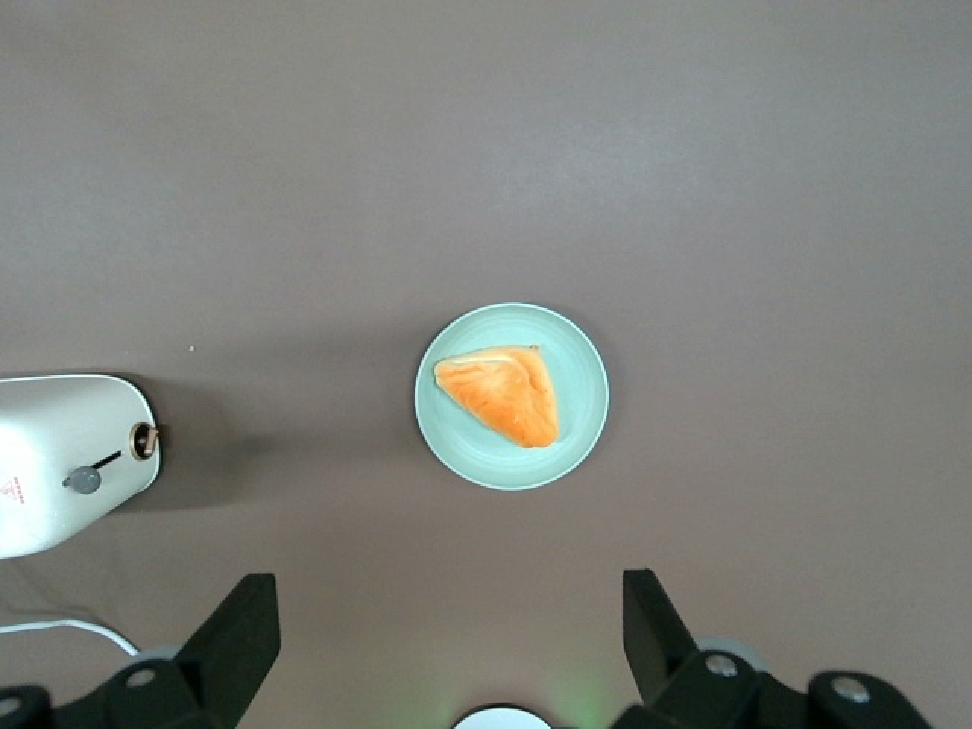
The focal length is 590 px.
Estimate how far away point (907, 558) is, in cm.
66.3
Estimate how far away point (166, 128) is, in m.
0.57
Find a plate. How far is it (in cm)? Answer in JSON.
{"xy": [488, 459], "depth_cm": 62.7}
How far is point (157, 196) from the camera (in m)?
0.59
